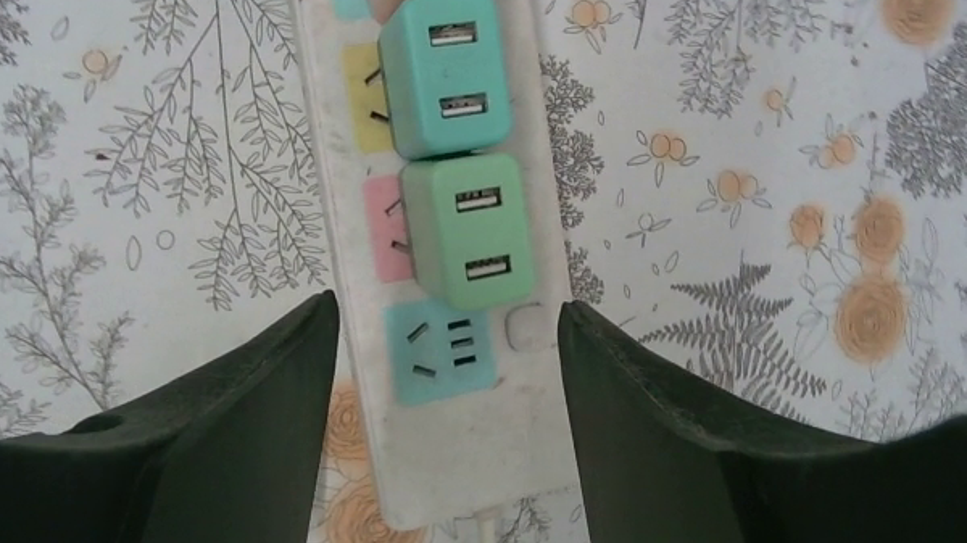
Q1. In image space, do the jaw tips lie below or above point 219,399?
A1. above

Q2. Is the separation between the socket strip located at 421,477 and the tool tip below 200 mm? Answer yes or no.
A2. yes

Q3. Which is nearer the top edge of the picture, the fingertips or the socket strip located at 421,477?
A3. the fingertips

